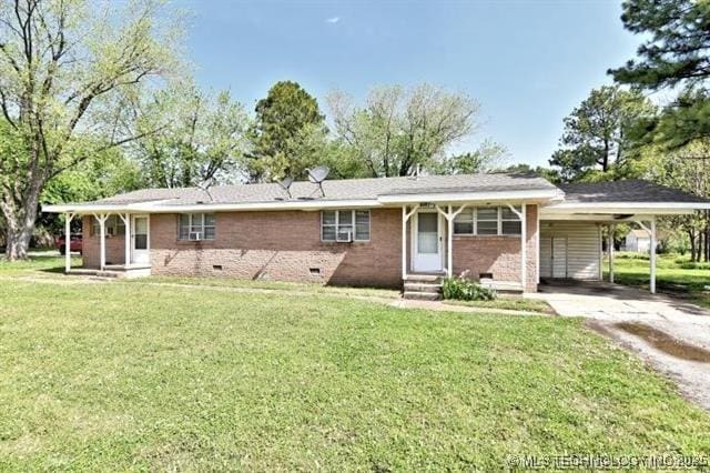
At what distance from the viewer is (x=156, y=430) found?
11.1 ft

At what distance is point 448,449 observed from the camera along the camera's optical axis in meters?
3.10

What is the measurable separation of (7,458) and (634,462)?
4.93 m

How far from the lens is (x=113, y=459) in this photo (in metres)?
3.00

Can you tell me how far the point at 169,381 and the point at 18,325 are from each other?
4.50 metres

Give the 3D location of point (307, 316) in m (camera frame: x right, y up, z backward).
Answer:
(-0.93, -1.59, -7.44)

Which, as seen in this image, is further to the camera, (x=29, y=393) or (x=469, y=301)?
(x=469, y=301)

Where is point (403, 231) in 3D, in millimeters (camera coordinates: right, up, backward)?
(1460, 151, -11422)

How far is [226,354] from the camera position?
5.23 meters

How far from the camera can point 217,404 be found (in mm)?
3811

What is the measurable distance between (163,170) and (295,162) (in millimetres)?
10106

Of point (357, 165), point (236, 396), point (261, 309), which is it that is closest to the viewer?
point (236, 396)

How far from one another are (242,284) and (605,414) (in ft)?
34.5

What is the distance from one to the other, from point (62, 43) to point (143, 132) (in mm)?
6075

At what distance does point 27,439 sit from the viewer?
3.26m

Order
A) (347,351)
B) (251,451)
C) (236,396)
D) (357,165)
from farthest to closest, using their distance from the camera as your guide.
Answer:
(357,165), (347,351), (236,396), (251,451)

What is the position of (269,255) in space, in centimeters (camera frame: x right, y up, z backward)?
(-308, -70, -1352)

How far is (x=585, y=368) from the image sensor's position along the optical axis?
4809 mm

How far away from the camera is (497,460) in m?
2.97

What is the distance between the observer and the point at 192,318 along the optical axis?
7344 millimetres

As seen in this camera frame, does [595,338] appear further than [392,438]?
Yes

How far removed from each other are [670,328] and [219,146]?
28.7 metres

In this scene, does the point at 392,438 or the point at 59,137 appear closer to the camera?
the point at 392,438
